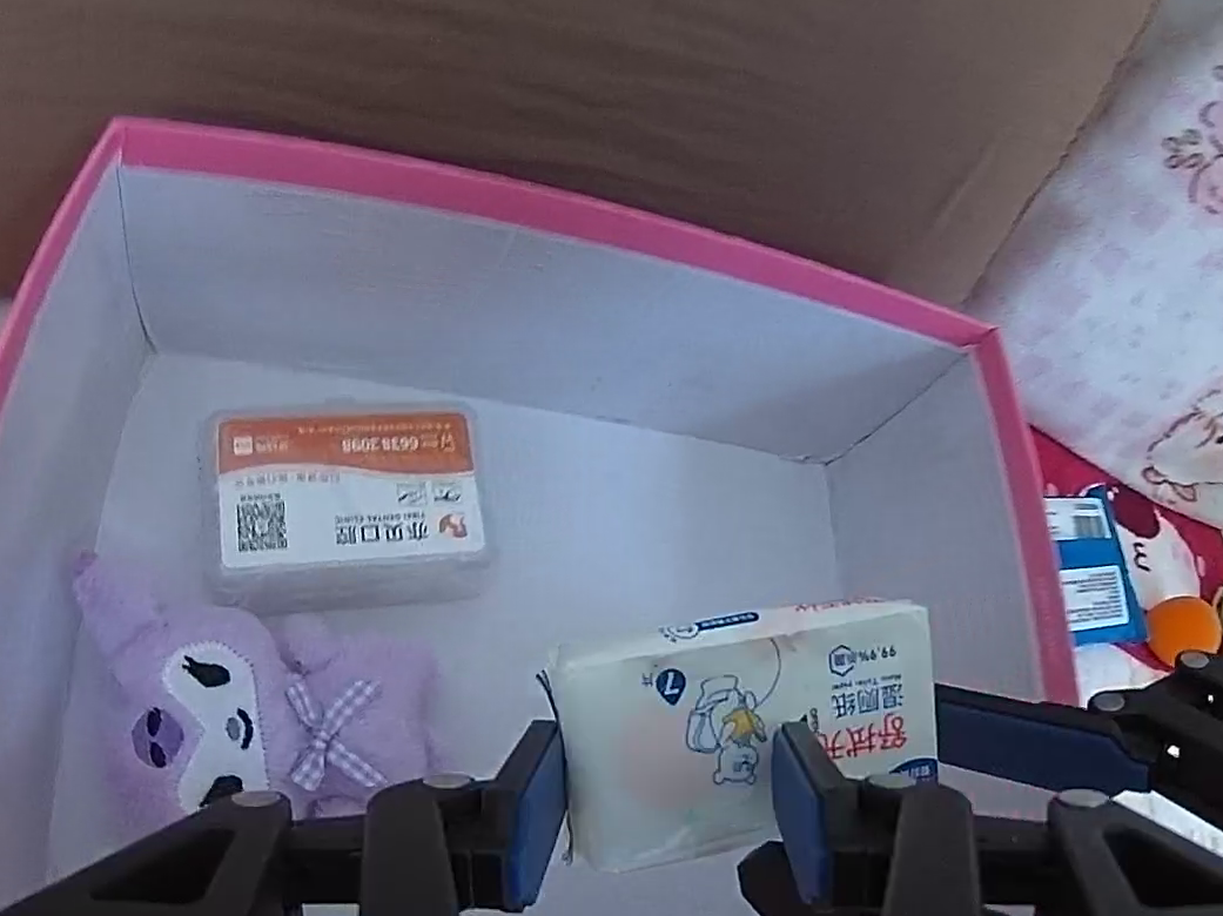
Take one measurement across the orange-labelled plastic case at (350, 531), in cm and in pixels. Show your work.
Actual size ~ 5.9 cm
Edges: (345, 411), (353, 602)
Size in the image = sqrt((353 - 345)**2 + (602 - 411)**2) = 191 px
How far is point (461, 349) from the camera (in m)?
0.287
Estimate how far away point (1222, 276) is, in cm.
34.2
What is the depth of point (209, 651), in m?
0.210
